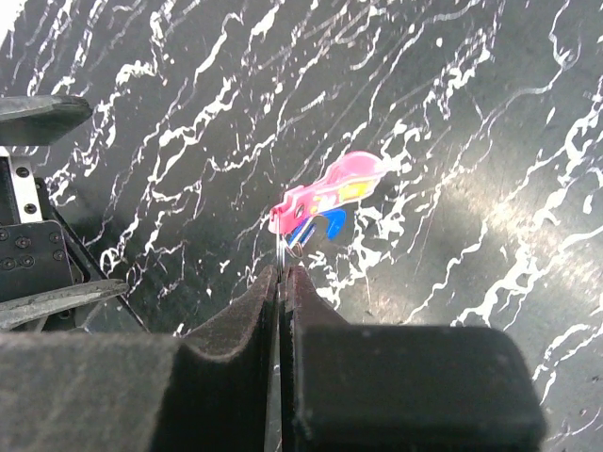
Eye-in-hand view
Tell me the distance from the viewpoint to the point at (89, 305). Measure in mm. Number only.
196

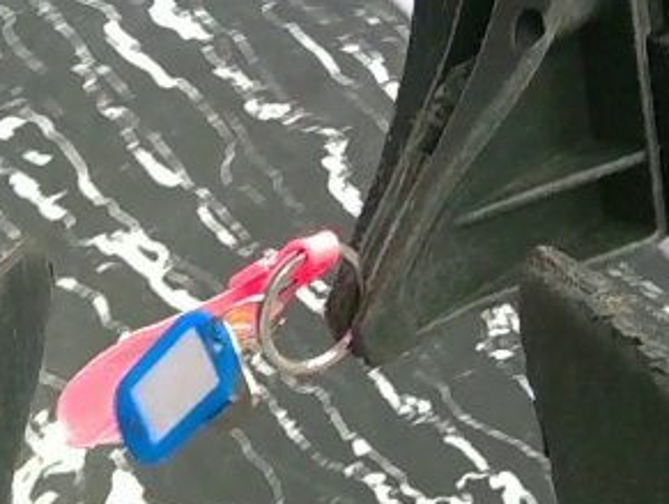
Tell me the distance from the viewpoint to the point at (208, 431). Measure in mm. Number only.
383

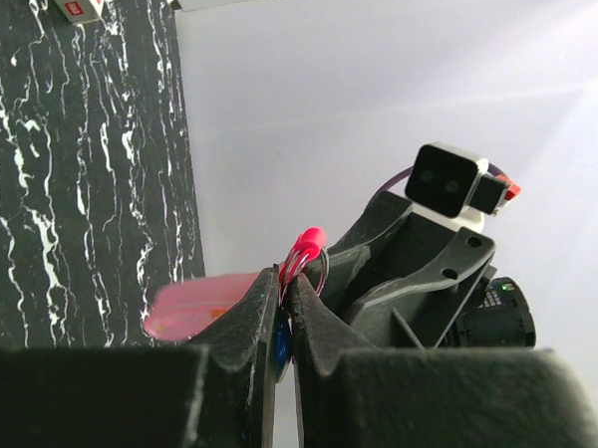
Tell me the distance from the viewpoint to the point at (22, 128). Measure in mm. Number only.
290

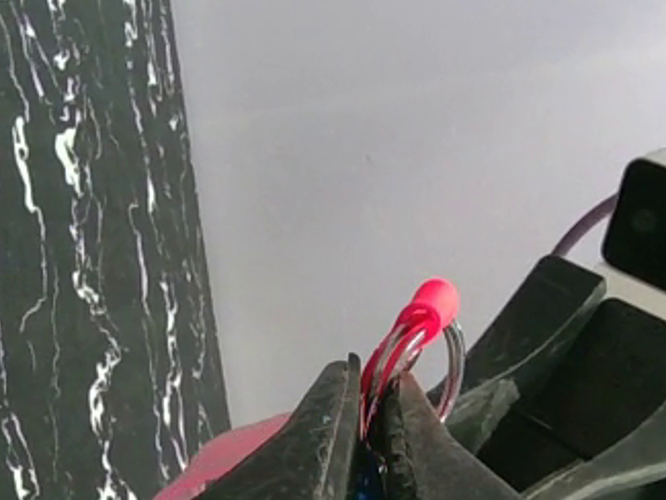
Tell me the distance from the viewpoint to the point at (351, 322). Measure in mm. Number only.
749

